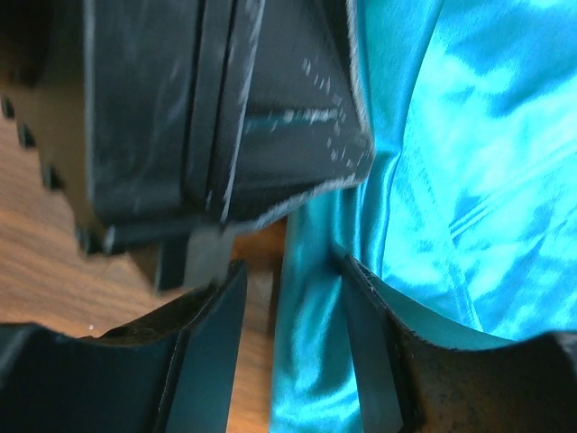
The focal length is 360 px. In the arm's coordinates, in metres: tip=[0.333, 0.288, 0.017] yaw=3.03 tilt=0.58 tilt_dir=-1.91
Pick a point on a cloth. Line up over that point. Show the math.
Cloth: at (462, 216)
Where the gripper would land: (292, 264)
Gap right in the image ≈ 0.077 m
Gap up in the image ≈ 0.017 m
Image right, in the arm's axes = (cos(yaw), sin(yaw)) = (cos(3.03), sin(3.03)) = (-0.994, 0.111)
Image up, in the arm's axes = (-sin(yaw), cos(yaw)) = (-0.111, -0.994)
Move = gap right × image right + gap up × image up = 0.077 × (-0.994, 0.111) + 0.017 × (-0.111, -0.994) = (-0.078, -0.008) m
New position = tip + move = (0.333, 0.288) + (-0.078, -0.008) = (0.255, 0.280) m
Length of the move = √((-0.078)² + (-0.008)²) = 0.078 m
Lined up before the move (within 0.02 m)? 0.078 ≥ 0.02, so no
